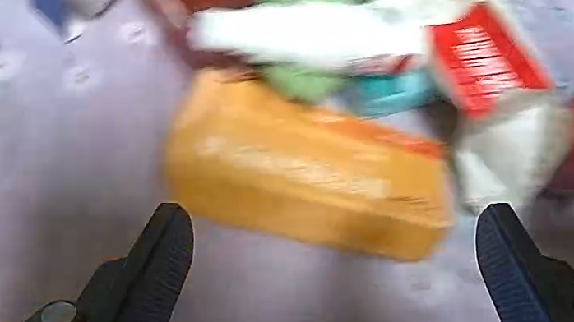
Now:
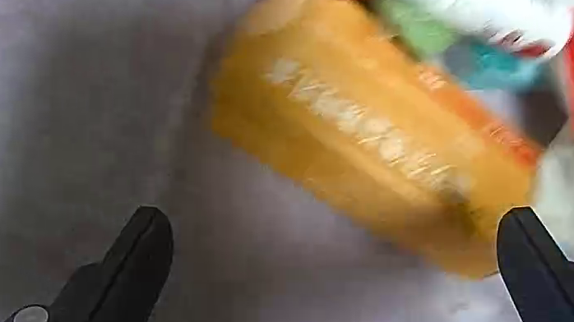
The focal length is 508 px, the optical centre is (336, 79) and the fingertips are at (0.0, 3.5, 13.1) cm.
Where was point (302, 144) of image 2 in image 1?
[244, 196]
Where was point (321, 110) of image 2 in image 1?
[250, 165]
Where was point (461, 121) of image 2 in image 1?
[361, 140]
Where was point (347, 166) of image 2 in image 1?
[285, 201]
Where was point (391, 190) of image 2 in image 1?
[324, 209]
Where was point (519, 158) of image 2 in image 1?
[423, 155]
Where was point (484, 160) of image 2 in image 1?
[393, 164]
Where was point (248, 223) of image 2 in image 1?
[222, 266]
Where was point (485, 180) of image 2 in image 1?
[399, 179]
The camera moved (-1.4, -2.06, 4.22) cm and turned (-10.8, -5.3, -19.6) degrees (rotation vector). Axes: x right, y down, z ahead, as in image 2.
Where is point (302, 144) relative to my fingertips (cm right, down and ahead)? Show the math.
Same point in image 1: (244, 196)
Lens distortion: small
With the camera's turn undone = (244, 196) rotated by (10.8, 5.3, 19.6) degrees = (276, 71)
Disparity in y = 71 - 144 = -73 px
Pixels from centre = 71 - 79 = -8 px
Depth = (focal length * move down - pixels from centre * move ahead) / disparity = (508 * (-2.06) - (-8) * 4.22) / (-73) = (-1046.48 - (-33.76)) / (-73) = -1012.72 / (-73) = 13.9 cm
Right of the camera = (x - centre x) * depth / focal length = (302 - 336) * 13.9 / 508 = -0.9 cm
Down from the camera = (y - centre y) * depth / focal length = (144 - 79) * 13.9 / 508 = 1.8 cm
Offset = (right, down, depth) - fingertips = (-0.9, 1.8, 13.9) - (0.0, 3.5, 13.1) = (-0.9, -1.7, 0.8) cm
Between the fingers? maybe
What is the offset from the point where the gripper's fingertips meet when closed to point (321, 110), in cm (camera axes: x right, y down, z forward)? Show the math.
Same point in image 1: (250, 165)
Lens distortion: small
With the camera's turn undone = (250, 165) rotated by (10.8, 5.3, 19.6) degrees = (290, 45)
Disparity in y = 45 - 110 = -65 px
Pixels from centre = 45 - 79 = -34 px
Depth = (focal length * move down - pixels from centre * move ahead) / disparity = (508 * (-2.06) - (-34) * 4.22) / (-65) = (-1046.48 - (-143.48)) / (-65) = -903 / (-65) = 13.9 cm
Right of the camera = (x - centre x) * depth / focal length = (321 - 336) * 13.9 / 508 = -0.4 cm
Down from the camera = (y - centre y) * depth / focal length = (110 - 79) * 13.9 / 508 = 0.8 cm
Offset = (right, down, depth) - fingertips = (-0.4, 0.8, 13.9) - (0.0, 3.5, 13.1) = (-0.4, -2.7, 0.8) cm
Between the fingers? no
